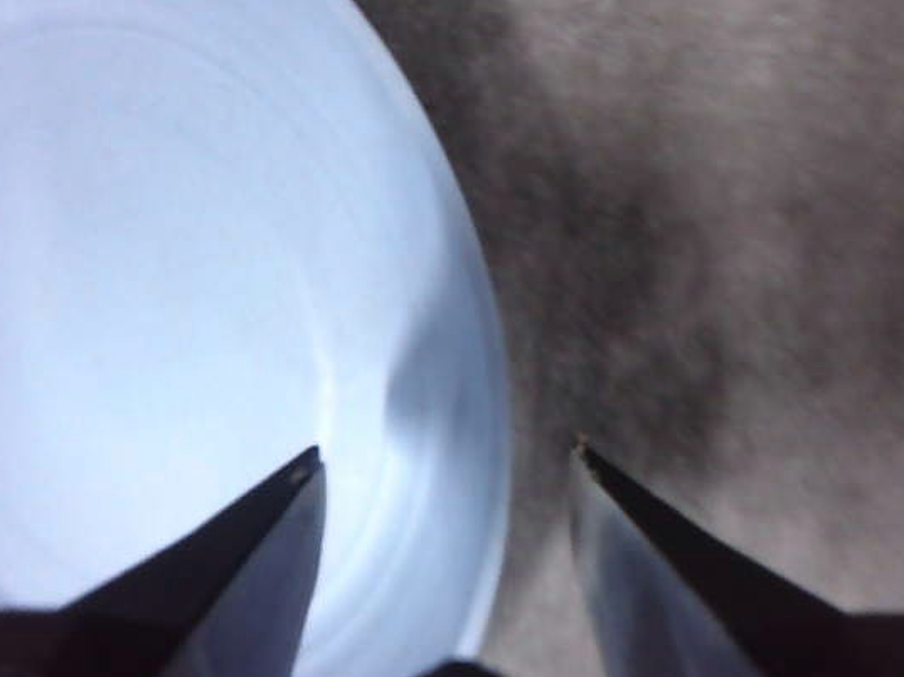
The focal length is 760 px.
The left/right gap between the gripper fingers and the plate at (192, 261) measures 2.0 inches left.
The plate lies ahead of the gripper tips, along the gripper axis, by 1.5 inches.
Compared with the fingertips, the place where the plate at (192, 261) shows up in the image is higher.
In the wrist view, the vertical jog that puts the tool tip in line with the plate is 1.2 inches up.
